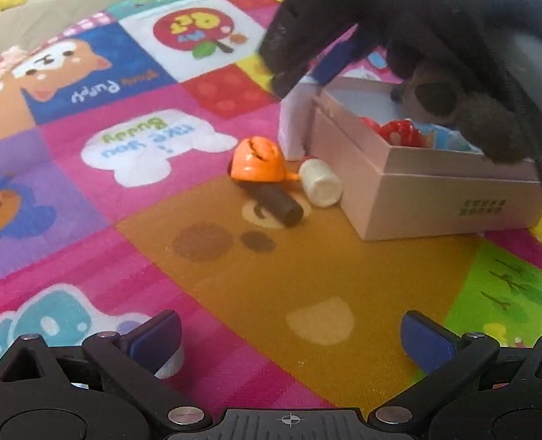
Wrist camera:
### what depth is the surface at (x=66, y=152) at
295 mm

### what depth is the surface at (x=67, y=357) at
81 mm

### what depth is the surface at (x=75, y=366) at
81 mm

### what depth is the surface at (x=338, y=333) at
163 mm

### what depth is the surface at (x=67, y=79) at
361 mm

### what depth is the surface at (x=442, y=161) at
198 mm

